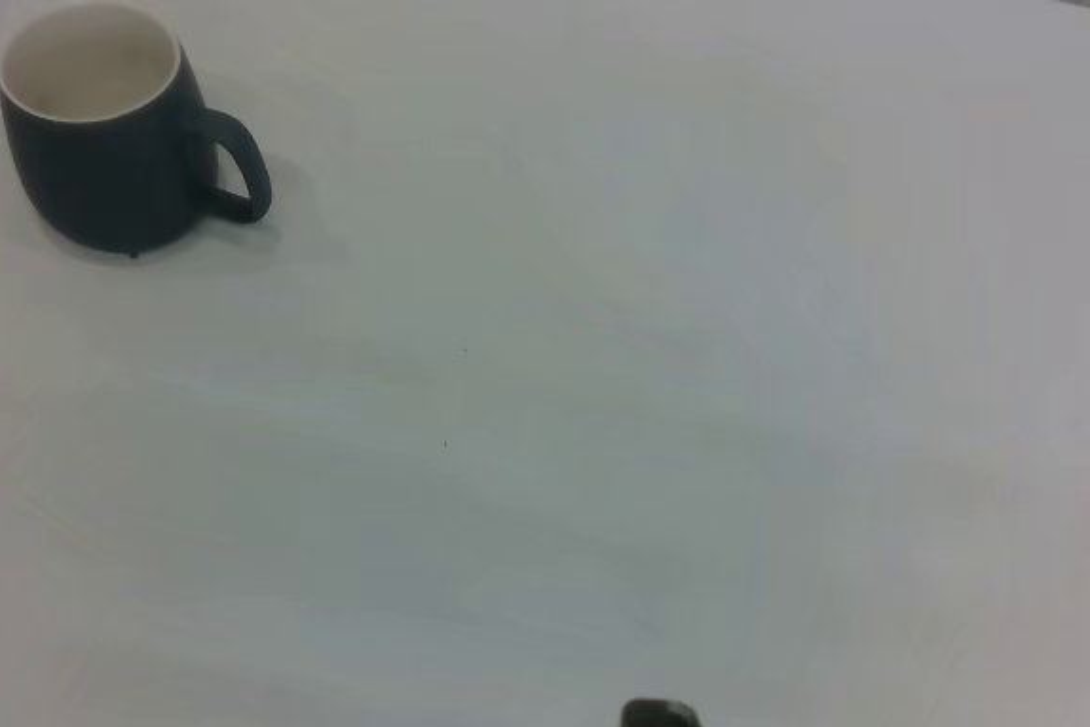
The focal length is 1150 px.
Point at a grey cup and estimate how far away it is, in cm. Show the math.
Location: (107, 137)
Edge pixels: (14, 157), (203, 101)
Size in the image = sqrt((203 - 14)^2 + (157 - 101)^2) = 197 px
True size: about 9.1 cm
Distance from the camera = focal length * true size / size in the image = 1150 * 9.1 / 197 = 53.1 cm
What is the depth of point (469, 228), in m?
0.594
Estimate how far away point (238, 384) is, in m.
0.545
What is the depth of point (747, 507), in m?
0.519
